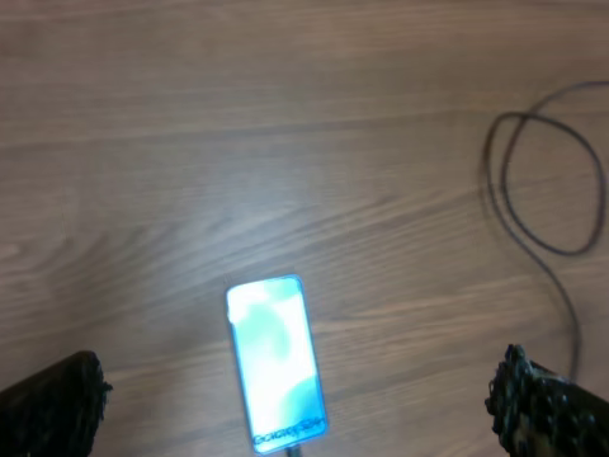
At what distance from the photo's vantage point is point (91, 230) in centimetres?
37.8

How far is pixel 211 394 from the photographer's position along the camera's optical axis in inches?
15.21

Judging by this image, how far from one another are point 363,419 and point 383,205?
231 mm

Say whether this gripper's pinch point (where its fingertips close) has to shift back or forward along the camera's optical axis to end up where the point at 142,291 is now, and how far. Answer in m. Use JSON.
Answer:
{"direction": "forward", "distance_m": 0.287}

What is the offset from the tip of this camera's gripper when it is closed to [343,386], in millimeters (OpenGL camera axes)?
(40, -129, -329)

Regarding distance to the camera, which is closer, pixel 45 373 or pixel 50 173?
pixel 45 373

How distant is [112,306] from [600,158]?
0.659 m

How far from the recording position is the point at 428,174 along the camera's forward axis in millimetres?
493

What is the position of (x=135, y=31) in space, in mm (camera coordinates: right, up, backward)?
(-173, 201, -418)

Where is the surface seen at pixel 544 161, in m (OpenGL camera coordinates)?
(0.324, 0.090, -0.552)

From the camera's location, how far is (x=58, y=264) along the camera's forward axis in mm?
366

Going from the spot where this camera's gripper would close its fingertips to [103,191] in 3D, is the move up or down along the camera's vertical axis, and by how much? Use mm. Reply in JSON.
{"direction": "up", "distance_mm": 69}

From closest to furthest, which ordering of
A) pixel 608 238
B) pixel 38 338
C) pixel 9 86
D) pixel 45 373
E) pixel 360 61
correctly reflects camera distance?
pixel 45 373 → pixel 38 338 → pixel 9 86 → pixel 360 61 → pixel 608 238

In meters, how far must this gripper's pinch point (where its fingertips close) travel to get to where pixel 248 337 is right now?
0.314

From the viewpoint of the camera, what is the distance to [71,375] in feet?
0.272

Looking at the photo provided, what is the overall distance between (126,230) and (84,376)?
323 mm

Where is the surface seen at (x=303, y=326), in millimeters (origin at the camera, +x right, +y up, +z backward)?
(-1, -98, -413)

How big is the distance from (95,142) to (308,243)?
22.9 centimetres

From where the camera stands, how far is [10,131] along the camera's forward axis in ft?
1.218

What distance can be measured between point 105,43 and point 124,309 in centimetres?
26.1

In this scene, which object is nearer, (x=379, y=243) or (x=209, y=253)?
(x=209, y=253)

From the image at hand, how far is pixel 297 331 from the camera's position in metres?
0.411

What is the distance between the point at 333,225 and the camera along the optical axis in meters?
0.448

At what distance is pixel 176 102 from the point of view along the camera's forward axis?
0.420 metres

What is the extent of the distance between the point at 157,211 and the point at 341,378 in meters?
0.250

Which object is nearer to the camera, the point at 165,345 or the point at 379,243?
the point at 165,345

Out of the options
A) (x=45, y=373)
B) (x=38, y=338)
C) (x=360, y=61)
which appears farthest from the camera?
(x=360, y=61)
